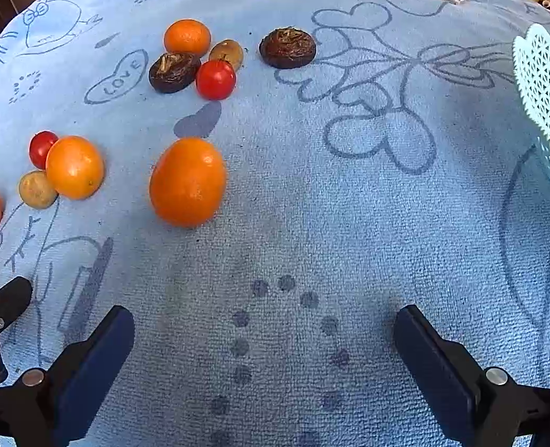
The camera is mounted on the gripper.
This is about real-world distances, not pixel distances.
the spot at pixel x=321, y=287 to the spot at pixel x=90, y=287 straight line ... 11.1cm
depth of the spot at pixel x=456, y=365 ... 7.1cm
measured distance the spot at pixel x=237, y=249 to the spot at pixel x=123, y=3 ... 49.2cm
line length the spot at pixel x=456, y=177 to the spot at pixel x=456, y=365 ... 10.3cm
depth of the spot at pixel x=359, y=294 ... 12.2cm
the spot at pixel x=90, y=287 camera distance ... 14.0cm
